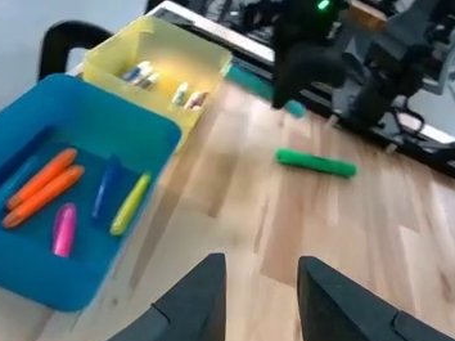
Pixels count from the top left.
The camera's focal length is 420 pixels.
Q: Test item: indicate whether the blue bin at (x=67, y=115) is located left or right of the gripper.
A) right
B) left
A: B
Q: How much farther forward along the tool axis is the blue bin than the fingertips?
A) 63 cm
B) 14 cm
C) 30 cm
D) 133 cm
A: C
